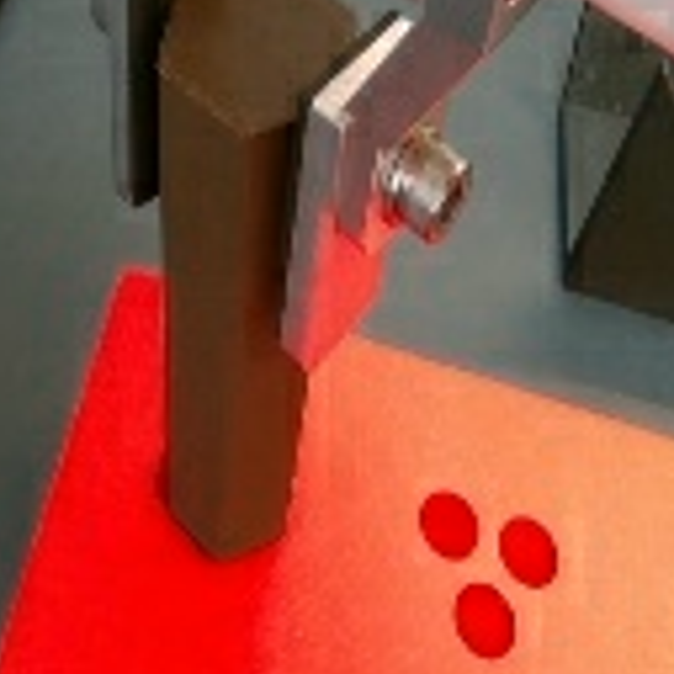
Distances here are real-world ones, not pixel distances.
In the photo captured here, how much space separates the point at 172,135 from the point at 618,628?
5.74 inches

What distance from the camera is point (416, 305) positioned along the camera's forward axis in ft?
1.04

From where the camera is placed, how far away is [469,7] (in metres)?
0.11

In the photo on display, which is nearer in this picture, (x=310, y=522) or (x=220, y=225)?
(x=220, y=225)

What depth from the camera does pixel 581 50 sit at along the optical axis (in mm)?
375

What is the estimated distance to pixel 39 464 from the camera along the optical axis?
254 millimetres

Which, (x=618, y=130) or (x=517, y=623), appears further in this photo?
(x=618, y=130)

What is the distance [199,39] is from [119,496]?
10.2 cm

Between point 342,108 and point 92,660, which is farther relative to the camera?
point 92,660

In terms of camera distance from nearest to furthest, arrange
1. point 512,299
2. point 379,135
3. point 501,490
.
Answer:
1. point 379,135
2. point 501,490
3. point 512,299

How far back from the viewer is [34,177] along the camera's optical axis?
0.31 metres

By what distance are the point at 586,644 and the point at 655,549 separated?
31mm

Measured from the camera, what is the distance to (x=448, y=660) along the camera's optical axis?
0.651 ft

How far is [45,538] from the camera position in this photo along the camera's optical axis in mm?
191

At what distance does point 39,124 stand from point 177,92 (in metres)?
0.23

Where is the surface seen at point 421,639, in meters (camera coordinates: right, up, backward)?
(0.020, -0.053, -0.199)

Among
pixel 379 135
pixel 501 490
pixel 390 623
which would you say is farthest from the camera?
pixel 501 490

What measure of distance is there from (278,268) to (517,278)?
209 millimetres

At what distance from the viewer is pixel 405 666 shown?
0.20 metres

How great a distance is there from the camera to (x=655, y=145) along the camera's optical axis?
0.29 meters

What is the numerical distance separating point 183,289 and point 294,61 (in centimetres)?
3.8

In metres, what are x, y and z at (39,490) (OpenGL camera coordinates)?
(-0.093, -0.036, -0.249)

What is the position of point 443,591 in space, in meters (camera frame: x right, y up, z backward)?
(0.025, -0.046, -0.206)
